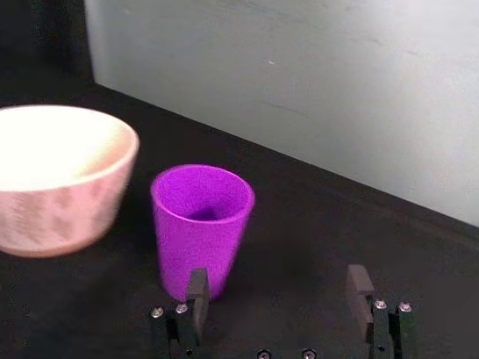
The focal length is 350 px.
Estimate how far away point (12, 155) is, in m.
0.291
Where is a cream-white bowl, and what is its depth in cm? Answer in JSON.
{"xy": [53, 165], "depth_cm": 31.6}
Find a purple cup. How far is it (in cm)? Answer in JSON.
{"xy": [203, 203], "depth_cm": 25.9}
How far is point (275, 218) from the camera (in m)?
0.350
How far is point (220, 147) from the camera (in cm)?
45.3
